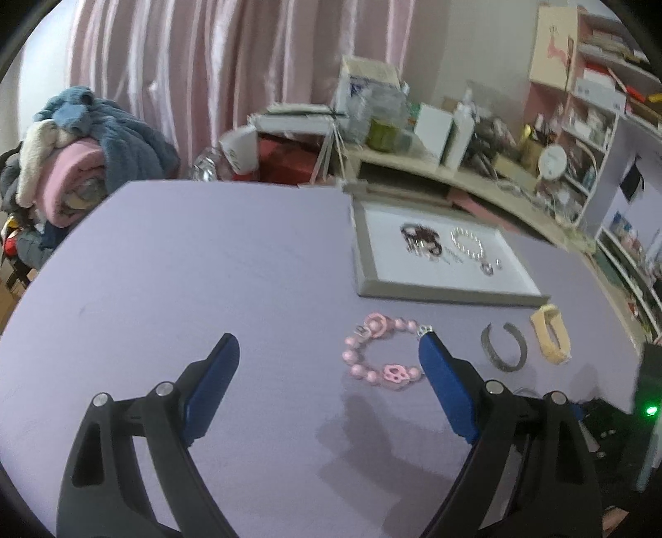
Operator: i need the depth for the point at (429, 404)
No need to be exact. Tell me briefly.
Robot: The distance between the lens and the point at (429, 404) is 18 centimeters.
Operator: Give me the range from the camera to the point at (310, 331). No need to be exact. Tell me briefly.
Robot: The distance between the lens and the point at (310, 331) is 22 centimeters.
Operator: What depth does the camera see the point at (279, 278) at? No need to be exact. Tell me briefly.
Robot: The distance between the lens and the point at (279, 278) is 26 centimeters.
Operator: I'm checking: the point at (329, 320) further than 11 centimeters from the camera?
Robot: Yep.
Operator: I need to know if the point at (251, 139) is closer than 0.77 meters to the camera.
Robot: Yep.
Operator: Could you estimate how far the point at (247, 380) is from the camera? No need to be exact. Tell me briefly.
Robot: The point at (247, 380) lies at roughly 18 centimeters from the camera.
